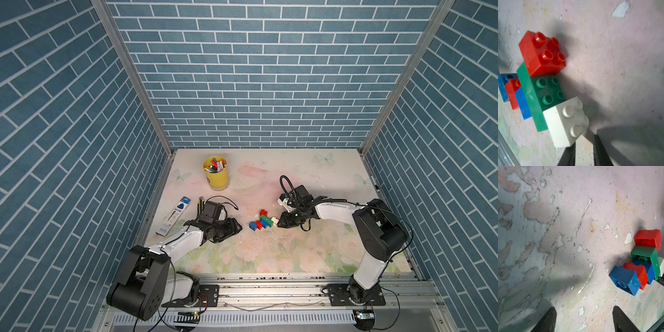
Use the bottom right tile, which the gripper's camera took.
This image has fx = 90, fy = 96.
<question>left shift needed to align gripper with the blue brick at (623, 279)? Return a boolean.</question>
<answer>False</answer>
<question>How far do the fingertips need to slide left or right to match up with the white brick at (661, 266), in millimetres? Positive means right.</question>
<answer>136</answer>
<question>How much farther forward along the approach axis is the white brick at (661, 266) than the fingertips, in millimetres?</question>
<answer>75</answer>
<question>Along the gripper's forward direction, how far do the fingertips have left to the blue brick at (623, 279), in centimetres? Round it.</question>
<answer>4</answer>
